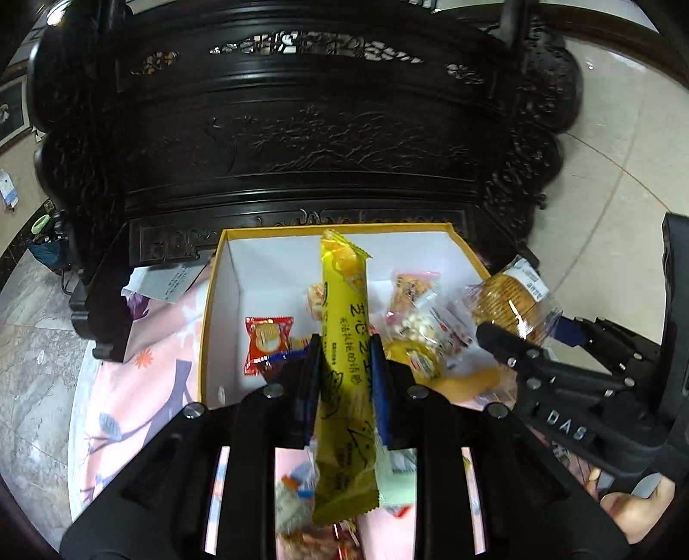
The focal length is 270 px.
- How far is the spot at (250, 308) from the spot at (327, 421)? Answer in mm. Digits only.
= 307
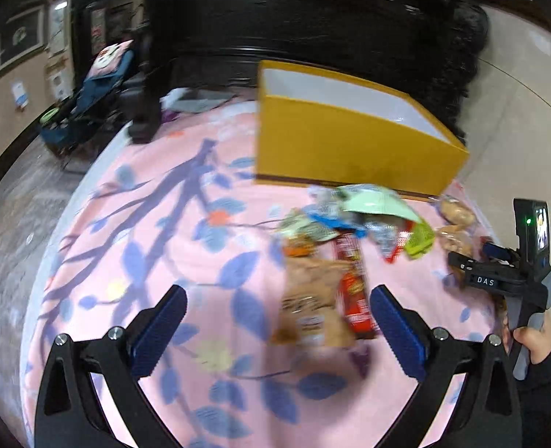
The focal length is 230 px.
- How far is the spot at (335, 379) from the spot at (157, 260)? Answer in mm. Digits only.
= 202
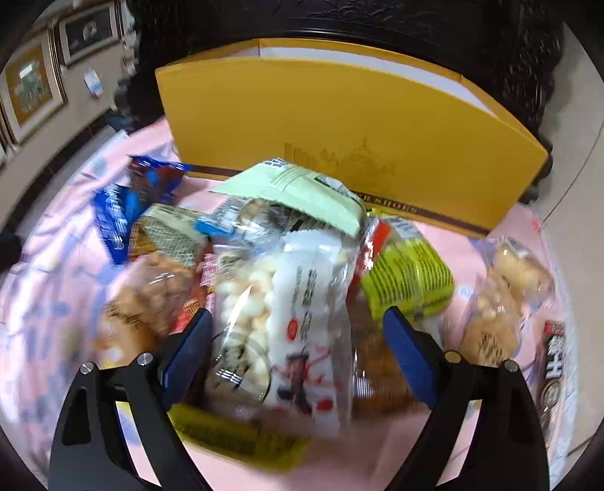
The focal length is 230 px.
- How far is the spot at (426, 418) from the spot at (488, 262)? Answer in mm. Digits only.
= 154
